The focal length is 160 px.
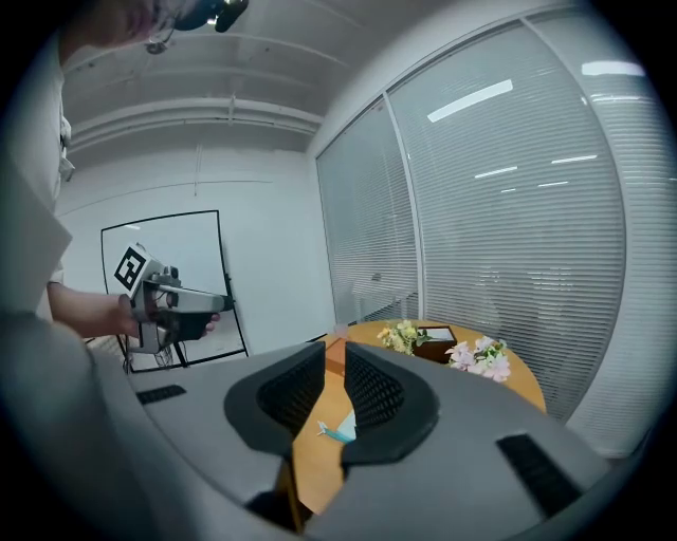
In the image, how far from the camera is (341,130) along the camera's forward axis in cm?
123.6

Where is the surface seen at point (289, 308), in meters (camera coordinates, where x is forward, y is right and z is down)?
(1.829, -0.573, 0.491)

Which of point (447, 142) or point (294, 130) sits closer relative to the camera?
point (447, 142)

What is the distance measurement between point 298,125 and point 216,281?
1.872 m

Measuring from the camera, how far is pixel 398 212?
1020 mm

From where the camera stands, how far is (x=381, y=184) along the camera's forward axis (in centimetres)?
107.9

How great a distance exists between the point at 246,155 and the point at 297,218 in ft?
3.190

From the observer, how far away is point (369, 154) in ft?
3.590

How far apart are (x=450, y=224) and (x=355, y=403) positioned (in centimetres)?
95.1

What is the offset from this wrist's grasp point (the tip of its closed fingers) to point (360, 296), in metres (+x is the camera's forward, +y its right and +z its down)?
(1.397, 0.224, 0.229)

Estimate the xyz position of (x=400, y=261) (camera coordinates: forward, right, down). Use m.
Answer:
(1.075, 0.441, -0.038)

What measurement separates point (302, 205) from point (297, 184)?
281 mm

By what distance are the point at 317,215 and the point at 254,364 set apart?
1894 millimetres

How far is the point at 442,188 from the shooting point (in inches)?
29.11

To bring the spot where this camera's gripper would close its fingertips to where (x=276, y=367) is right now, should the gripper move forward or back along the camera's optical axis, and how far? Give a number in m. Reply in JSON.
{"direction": "back", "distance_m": 0.036}

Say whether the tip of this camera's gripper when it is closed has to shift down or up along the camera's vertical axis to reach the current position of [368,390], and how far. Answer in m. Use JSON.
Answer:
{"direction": "down", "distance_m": 0.018}

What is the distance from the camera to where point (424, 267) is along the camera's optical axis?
3.019 feet

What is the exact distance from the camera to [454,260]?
76.5 centimetres

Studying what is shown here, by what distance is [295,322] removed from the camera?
6.154ft

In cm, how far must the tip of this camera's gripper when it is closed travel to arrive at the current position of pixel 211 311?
19.0

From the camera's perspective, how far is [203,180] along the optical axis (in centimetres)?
126.3

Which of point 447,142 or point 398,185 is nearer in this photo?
point 447,142

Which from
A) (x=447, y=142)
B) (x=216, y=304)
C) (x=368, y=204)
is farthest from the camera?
(x=368, y=204)

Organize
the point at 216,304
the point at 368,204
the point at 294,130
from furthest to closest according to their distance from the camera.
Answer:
the point at 294,130 > the point at 368,204 > the point at 216,304

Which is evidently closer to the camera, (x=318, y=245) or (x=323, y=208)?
(x=323, y=208)

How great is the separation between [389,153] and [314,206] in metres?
1.108

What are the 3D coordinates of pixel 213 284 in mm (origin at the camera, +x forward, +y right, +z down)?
(1198, -1093, 158)
